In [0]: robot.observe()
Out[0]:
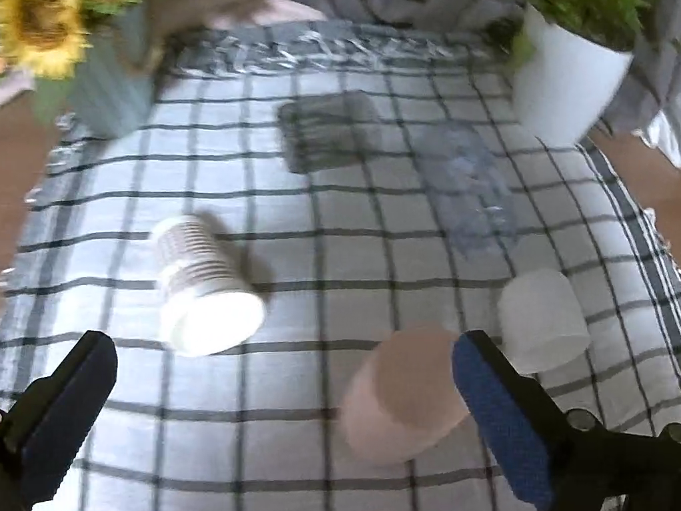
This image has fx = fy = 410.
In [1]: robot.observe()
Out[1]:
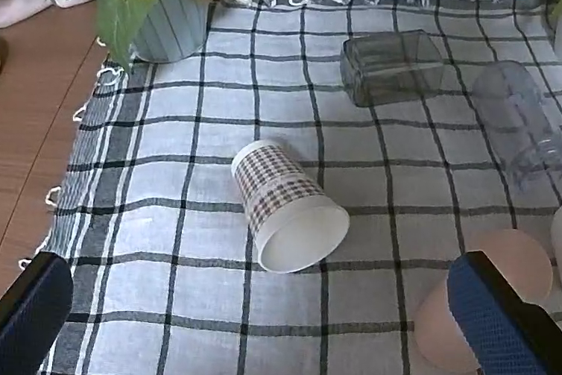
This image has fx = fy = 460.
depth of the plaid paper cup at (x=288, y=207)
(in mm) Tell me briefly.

310mm.

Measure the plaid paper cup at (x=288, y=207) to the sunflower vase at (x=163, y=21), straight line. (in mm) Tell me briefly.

~268mm

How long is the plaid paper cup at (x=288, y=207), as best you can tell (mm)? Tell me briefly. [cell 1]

Maybe 103mm.

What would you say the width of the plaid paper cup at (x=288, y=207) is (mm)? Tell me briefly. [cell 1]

roughly 60mm

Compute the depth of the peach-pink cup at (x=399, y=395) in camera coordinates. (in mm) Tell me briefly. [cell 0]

Maybe 174mm.

